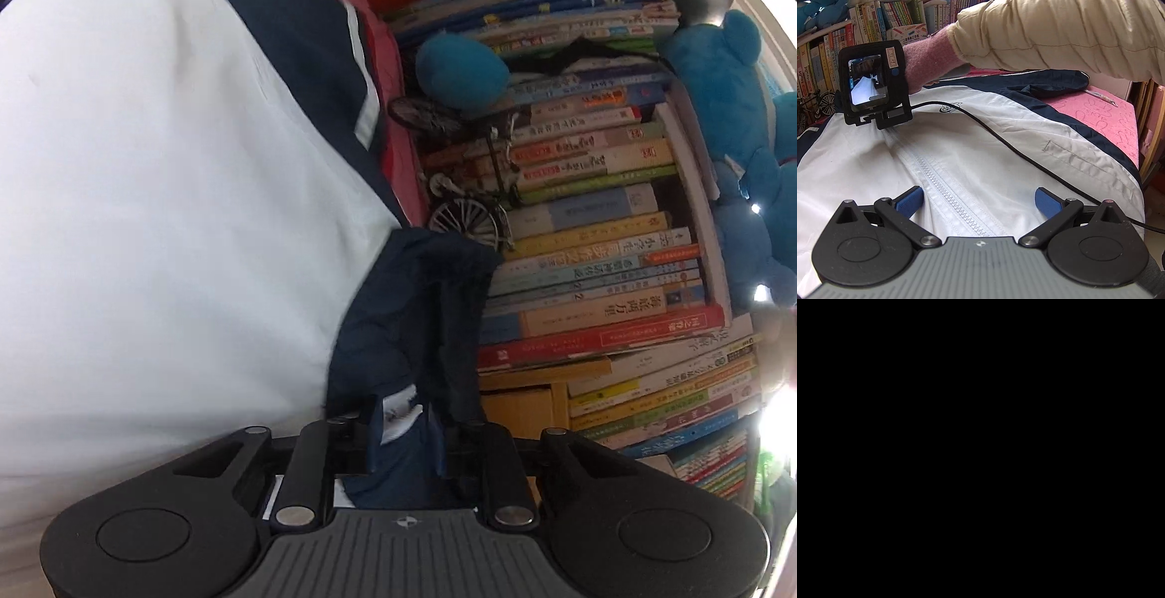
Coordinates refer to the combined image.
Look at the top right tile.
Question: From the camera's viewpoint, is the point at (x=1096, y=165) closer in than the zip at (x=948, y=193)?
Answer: No.

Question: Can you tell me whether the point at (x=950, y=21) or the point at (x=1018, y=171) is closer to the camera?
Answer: The point at (x=1018, y=171).

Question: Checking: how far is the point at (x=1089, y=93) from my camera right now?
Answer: 43.0cm.

